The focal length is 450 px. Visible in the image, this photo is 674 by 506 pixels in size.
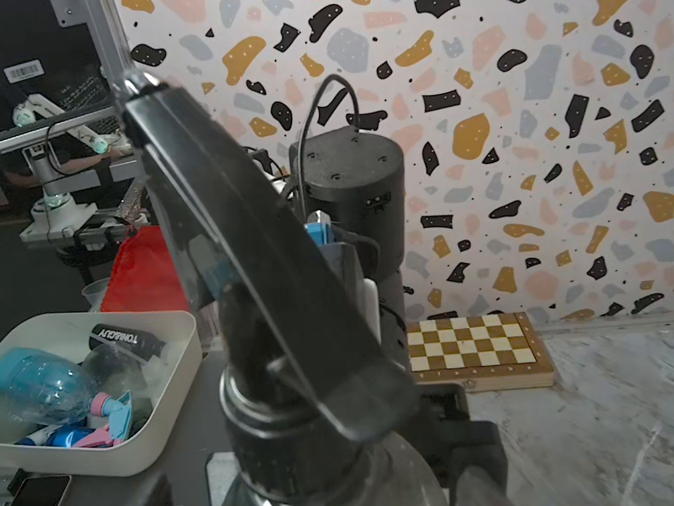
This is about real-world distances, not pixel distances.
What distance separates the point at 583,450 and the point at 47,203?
4.219ft

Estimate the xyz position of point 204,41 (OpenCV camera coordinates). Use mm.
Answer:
(-183, -272, 602)

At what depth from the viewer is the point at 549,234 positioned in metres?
0.757

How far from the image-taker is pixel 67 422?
2.114ft

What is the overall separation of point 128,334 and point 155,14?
18.97 inches

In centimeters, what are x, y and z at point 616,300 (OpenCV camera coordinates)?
(48.8, 7.6, 81.9)

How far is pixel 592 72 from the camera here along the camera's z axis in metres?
0.630

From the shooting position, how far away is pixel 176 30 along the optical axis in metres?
0.593

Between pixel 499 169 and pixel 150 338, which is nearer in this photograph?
pixel 499 169

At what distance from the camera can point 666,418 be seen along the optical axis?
0.616 metres

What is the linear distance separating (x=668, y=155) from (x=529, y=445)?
44.7 centimetres

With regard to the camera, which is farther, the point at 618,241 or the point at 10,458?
the point at 618,241

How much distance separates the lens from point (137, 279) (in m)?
0.831

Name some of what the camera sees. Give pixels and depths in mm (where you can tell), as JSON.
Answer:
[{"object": "folded chessboard", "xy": [474, 350], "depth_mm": 707}, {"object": "black spray nozzle", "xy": [273, 270]}]

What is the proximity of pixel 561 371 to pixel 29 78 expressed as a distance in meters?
0.915

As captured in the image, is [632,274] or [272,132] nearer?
[272,132]

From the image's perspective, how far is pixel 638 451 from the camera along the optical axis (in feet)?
1.921

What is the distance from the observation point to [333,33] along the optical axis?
0.603 meters
